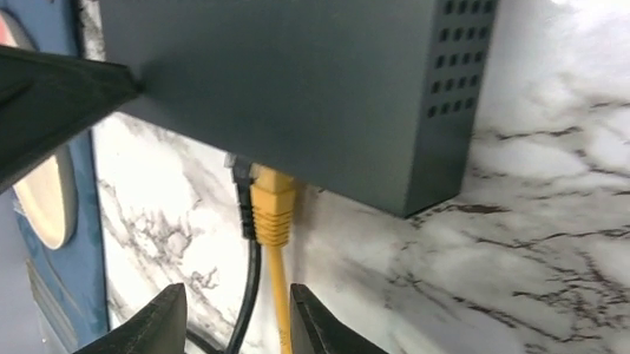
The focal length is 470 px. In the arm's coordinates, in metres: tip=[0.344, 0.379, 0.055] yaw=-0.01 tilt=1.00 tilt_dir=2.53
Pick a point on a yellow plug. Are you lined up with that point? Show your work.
Yellow plug: at (274, 204)
Spot straight below the gripper: (316, 263)
Error right in the picture ≈ -0.003 m
Error up in the picture ≈ 0.025 m
Picture right, in the arm's axes = (cos(yaw), sin(yaw)) = (cos(-0.01), sin(-0.01)) = (1.000, -0.010)
Picture up, in the arm's axes = (-sin(yaw), cos(yaw)) = (0.010, 1.000)
Move = error right · picture right + error up · picture up = -0.003 · (1.000, -0.010) + 0.025 · (0.010, 1.000) = (-0.003, 0.025) m
Goal = tip + move = (0.344, 0.379) + (-0.003, 0.025) = (0.341, 0.404) m
Distance to move = √((-0.003)² + 0.025²) = 0.025 m
Lined up (within 0.02 m)? 0.025 ≥ 0.02, so no
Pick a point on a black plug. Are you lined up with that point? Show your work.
Black plug: at (243, 183)
Spot straight below the gripper: (316, 263)
Error right in the picture ≈ -0.019 m
Error up in the picture ≈ 0.030 m
Picture right, in the arm's axes = (cos(yaw), sin(yaw)) = (cos(-0.01), sin(-0.01)) = (1.000, -0.010)
Picture up, in the arm's axes = (-sin(yaw), cos(yaw)) = (0.010, 1.000)
Move = error right · picture right + error up · picture up = -0.019 · (1.000, -0.010) + 0.030 · (0.010, 1.000) = (-0.019, 0.030) m
Goal = tip + move = (0.344, 0.379) + (-0.019, 0.030) = (0.325, 0.409) m
Distance to move = √((-0.019)² + 0.030²) = 0.036 m
Lined up (within 0.02 m)? 0.036 ≥ 0.02, so no
